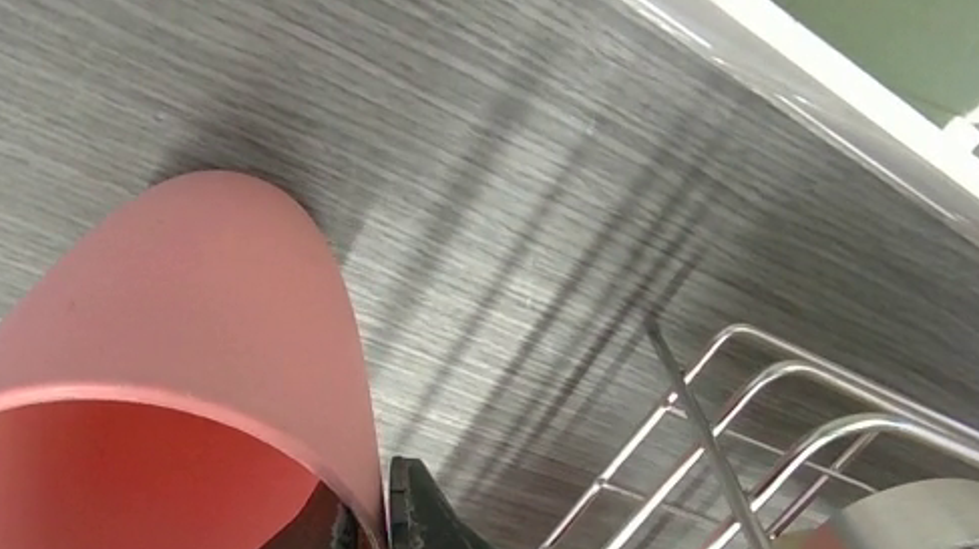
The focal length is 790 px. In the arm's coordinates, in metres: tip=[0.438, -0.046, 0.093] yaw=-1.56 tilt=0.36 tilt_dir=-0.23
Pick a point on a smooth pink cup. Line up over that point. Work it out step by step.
Smooth pink cup: at (157, 340)
Where the gripper would land: (357, 293)
Error right in the image ≈ -0.032 m
Error up in the image ≈ 0.040 m, ignoring height (the point only appears below the landing spot because of the viewpoint)
Image right, in the arm's axes = (cos(yaw), sin(yaw)) = (cos(-1.56), sin(-1.56)) = (0.011, -1.000)
Image up, in the arm's axes = (-sin(yaw), cos(yaw)) = (1.000, 0.011)
Move = error right · image right + error up · image up = -0.032 · (0.011, -1.000) + 0.040 · (1.000, 0.011) = (0.040, 0.032) m
Target = tip + move = (0.438, -0.046) + (0.040, 0.032) = (0.478, -0.014) m
Distance to move = √(0.040² + 0.032²) = 0.051 m
Lined up before the move (within 0.02 m)? 0.051 ≥ 0.02, so no
